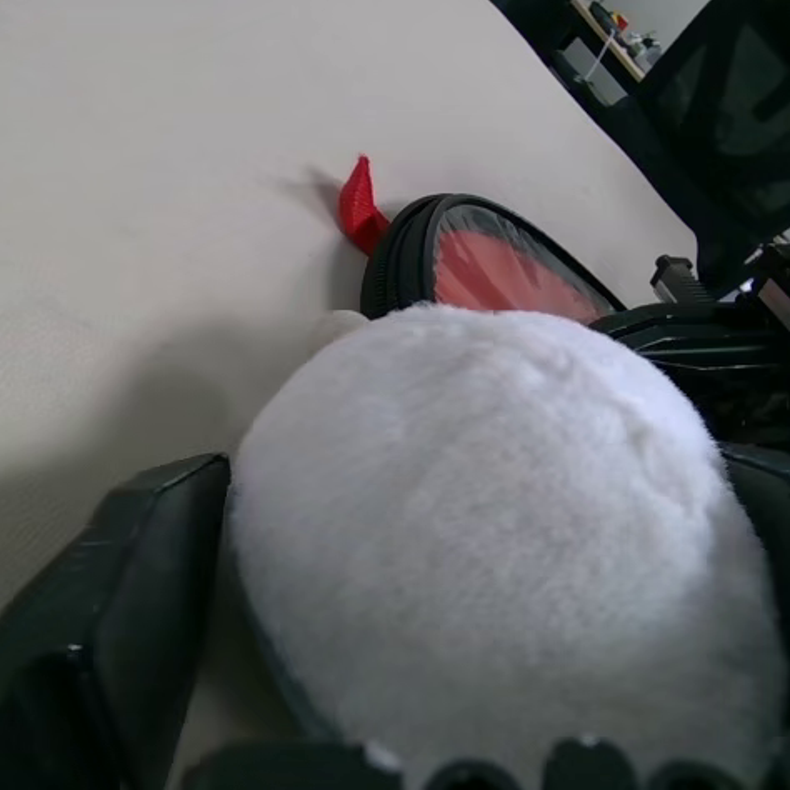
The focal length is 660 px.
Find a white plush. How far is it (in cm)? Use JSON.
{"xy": [504, 542], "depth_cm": 7.0}
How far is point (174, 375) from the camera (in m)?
0.123
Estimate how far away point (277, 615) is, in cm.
7.9
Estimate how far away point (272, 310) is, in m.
0.155
